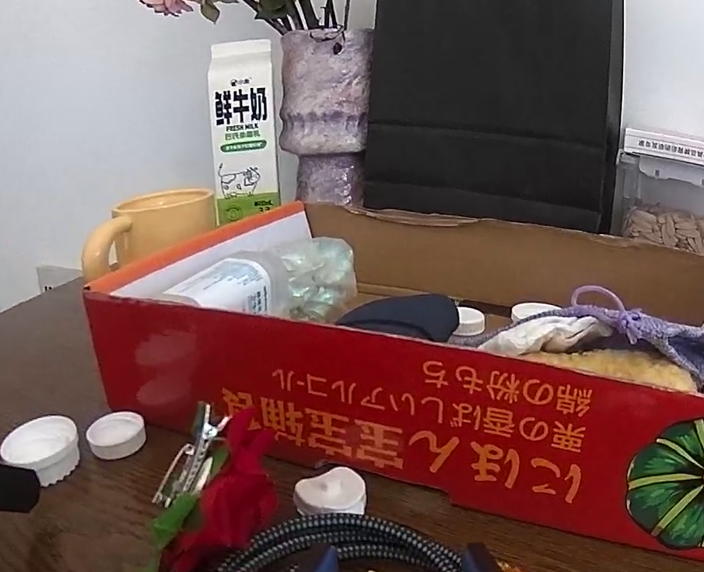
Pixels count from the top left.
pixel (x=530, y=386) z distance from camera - 185 mm
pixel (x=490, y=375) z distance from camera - 190 mm
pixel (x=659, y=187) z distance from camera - 473 mm
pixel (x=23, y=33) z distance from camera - 1109 mm
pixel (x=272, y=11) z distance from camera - 633 mm
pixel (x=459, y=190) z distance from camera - 588 mm
